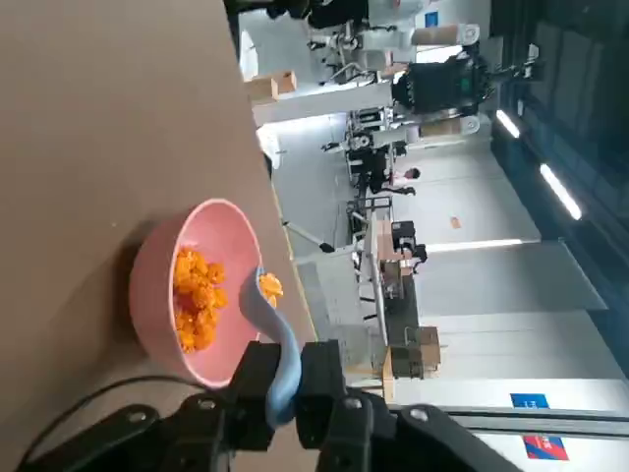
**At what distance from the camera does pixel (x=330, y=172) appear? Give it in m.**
It's 5.405 meters away.

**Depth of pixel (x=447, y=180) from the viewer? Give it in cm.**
Pixel (x=447, y=180) sits about 716.4 centimeters away.

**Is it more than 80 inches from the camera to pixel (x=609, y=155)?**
Yes

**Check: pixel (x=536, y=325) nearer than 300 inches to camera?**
Yes

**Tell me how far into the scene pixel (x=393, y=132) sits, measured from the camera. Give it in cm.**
Looks like 208.4 centimeters.

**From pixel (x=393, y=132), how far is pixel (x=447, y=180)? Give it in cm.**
Straight line: 549.9 centimeters.

